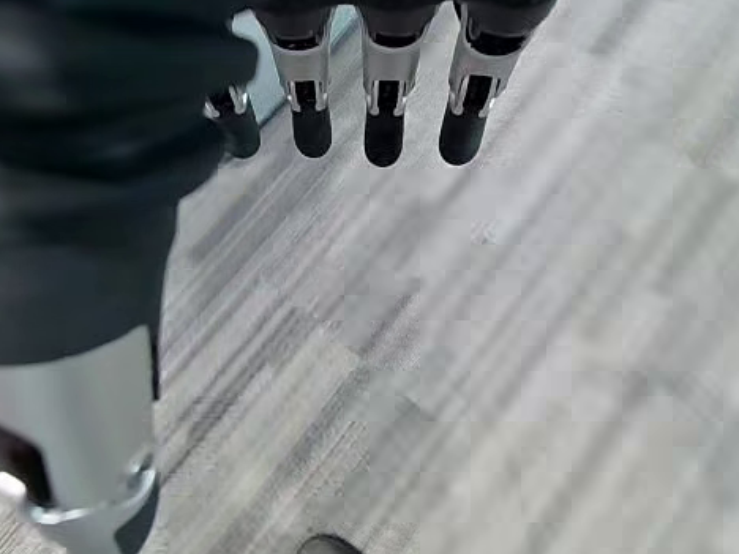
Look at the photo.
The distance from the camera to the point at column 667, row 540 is 55.7 cm.
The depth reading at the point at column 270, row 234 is 76.6 cm.
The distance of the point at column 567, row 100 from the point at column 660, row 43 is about 16.5 cm.
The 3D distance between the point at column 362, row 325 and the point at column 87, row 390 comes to 63.4 cm.
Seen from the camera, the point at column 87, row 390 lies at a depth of 6.0 cm.
